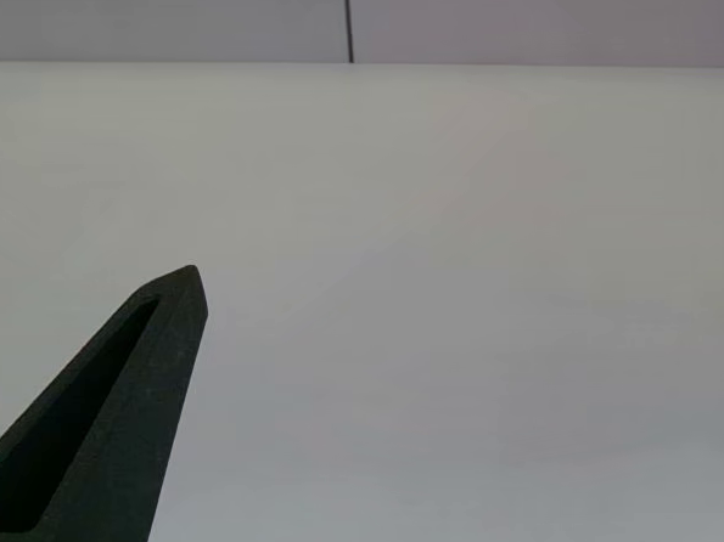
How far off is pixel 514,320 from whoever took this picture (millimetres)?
Approximately 420 millimetres.
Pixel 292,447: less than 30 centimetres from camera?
No.
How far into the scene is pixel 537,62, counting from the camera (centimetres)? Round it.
Approximately 70 centimetres.
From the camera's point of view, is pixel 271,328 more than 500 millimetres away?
No.
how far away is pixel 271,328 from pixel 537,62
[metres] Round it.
Approximately 0.40 metres.
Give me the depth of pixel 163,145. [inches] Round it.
Approximately 24 inches.
